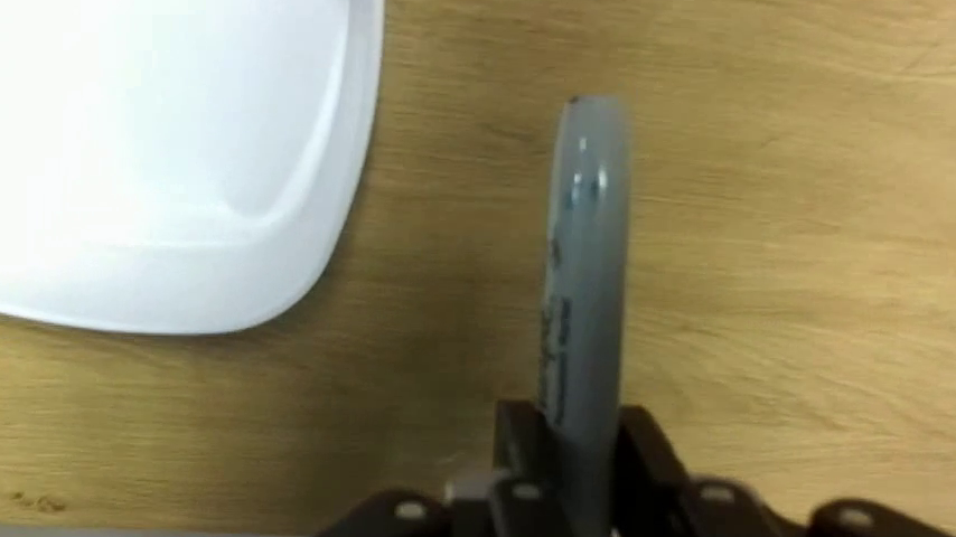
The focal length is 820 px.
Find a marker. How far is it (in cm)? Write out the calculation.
Pixel: (592, 236)
Endpoints: (542, 322), (621, 326)
Apparent size = sqrt((621 - 542)**2 + (326 - 322)**2) = 79 px
True size ~ 1.5 cm
Depth = focal length * true size / apparent size = 820 * 1.5 / 79 = 15.6 cm
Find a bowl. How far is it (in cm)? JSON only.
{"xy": [78, 147], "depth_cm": 31.6}
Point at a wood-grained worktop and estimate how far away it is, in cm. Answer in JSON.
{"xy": [828, 316], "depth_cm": 39.4}
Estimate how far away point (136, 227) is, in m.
0.33
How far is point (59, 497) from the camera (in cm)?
39.8
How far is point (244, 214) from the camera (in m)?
0.33
